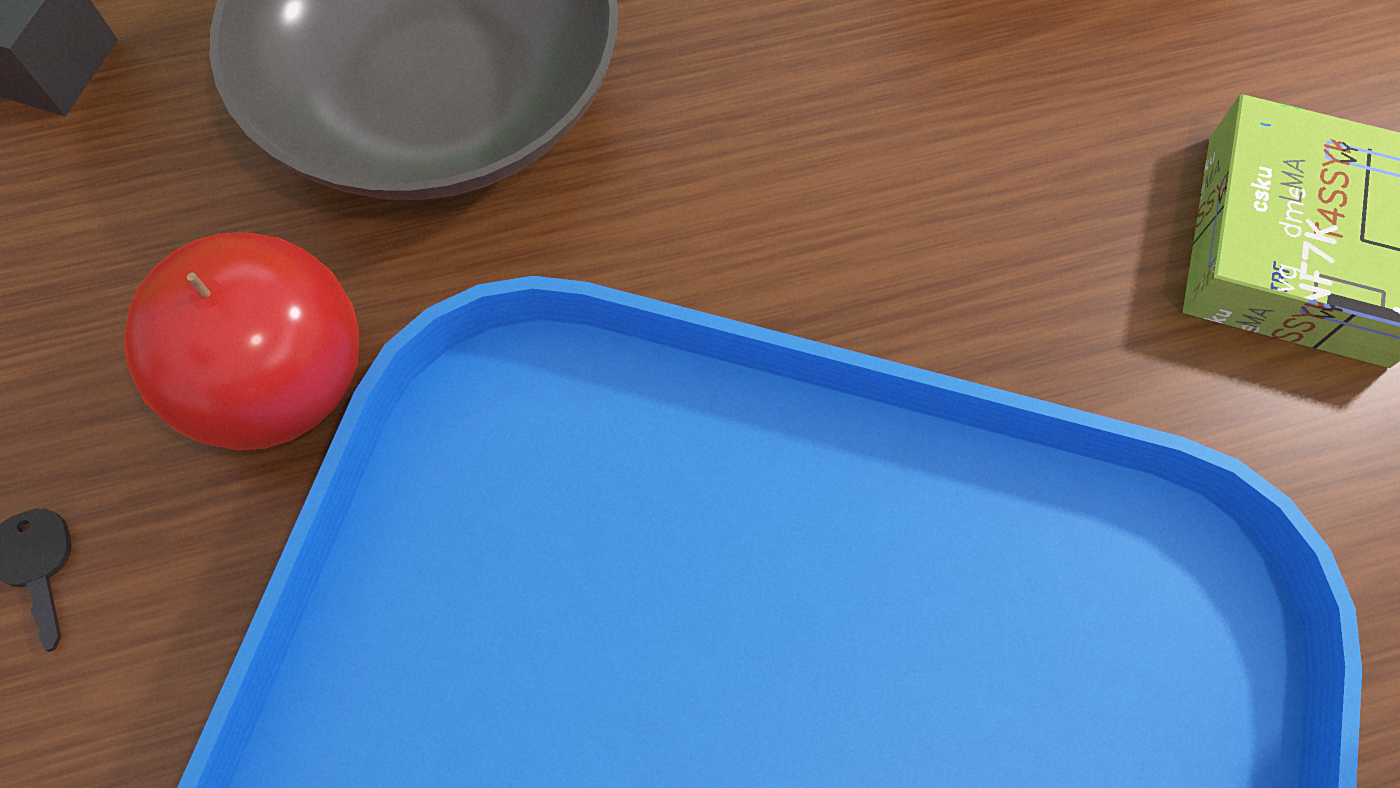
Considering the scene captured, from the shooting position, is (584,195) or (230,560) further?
(584,195)

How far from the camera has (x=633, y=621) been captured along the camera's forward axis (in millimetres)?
341

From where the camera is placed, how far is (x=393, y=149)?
407 mm

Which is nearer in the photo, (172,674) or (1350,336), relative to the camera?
(172,674)

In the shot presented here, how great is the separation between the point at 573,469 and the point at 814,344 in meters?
0.087

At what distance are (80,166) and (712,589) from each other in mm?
279

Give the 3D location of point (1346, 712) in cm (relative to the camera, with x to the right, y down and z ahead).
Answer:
(18.0, 8.9, 31.0)

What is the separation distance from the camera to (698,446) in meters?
0.364

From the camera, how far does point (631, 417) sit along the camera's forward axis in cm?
36.7

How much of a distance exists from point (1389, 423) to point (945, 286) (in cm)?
15.3

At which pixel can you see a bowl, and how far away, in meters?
(409, 86), 0.418 meters

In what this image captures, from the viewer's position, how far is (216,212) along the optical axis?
1.314 ft

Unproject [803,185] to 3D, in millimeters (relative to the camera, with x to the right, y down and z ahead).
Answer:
(38, -76, 407)

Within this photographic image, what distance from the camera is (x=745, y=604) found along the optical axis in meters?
0.343

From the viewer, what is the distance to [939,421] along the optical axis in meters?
0.368

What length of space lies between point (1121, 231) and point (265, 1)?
323 mm

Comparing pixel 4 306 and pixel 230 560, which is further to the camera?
pixel 4 306

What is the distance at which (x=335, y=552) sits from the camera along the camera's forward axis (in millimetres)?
349
